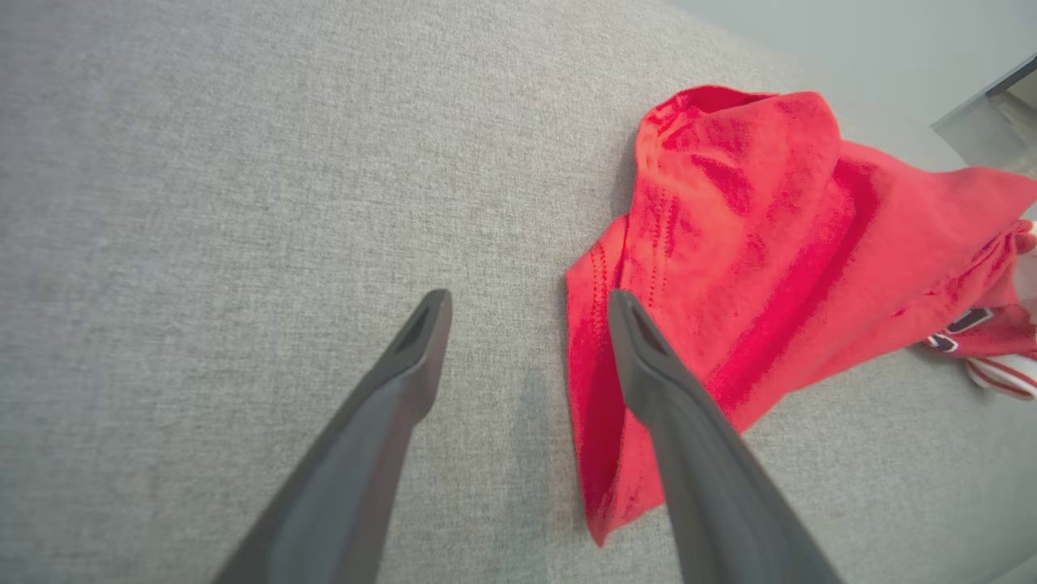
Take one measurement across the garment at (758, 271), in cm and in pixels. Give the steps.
Physical size ~ 15.4 cm
Edges: (654, 108), (825, 376)
Size in the image = sqrt((825 - 654)**2 + (376 - 108)**2) = 318 px
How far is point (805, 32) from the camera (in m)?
0.713
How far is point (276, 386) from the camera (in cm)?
11.5
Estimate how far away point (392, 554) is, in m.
0.112
